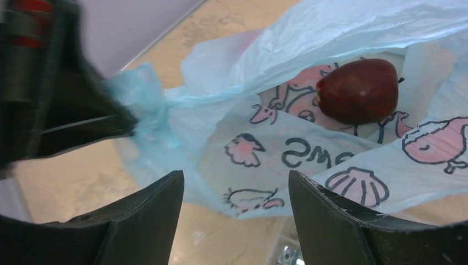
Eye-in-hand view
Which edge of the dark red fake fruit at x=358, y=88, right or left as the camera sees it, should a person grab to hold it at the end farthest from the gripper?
right
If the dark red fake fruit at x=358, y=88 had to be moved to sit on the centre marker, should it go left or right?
left
